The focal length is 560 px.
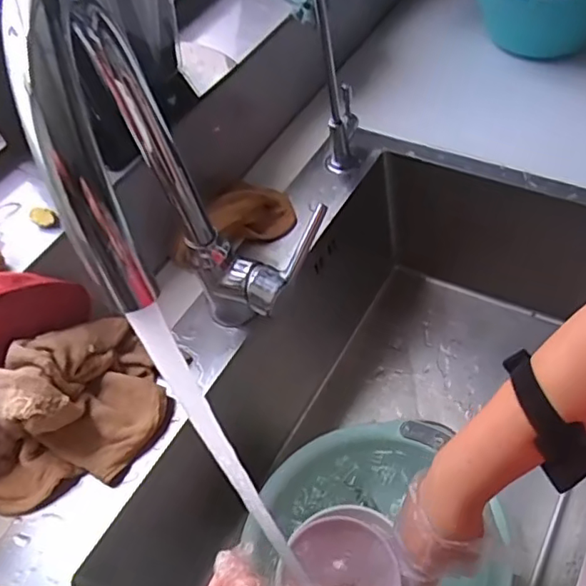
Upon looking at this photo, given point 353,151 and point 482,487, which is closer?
point 482,487

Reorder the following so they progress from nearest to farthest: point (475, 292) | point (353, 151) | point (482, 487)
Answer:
point (482, 487) → point (353, 151) → point (475, 292)

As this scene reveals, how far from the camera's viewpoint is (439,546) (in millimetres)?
417

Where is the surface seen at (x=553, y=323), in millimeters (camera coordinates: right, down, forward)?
(360, 42, 713)

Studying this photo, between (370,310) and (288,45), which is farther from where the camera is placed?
(370,310)

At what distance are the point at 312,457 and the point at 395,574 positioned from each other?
149 mm

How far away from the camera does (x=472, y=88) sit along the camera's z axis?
82.7cm

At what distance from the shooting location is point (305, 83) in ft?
2.565

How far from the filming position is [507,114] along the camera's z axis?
2.728ft

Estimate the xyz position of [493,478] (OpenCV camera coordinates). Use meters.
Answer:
(0.150, 0.138, 0.384)

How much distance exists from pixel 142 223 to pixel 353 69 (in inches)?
17.54

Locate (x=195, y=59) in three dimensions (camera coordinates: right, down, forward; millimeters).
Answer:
(-95, -249, 664)

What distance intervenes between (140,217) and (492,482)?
42.5cm

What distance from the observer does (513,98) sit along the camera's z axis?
0.812m

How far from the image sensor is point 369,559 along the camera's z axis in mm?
522

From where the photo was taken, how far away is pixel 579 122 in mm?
799

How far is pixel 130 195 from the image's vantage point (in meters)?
0.598

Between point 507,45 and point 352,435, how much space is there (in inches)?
22.41

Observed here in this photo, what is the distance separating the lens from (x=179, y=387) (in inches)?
12.07

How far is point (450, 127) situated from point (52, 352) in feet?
2.191

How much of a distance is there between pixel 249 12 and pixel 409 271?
1.285 ft

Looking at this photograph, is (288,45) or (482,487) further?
(288,45)

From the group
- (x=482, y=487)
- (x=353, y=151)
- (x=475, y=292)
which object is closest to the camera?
(x=482, y=487)
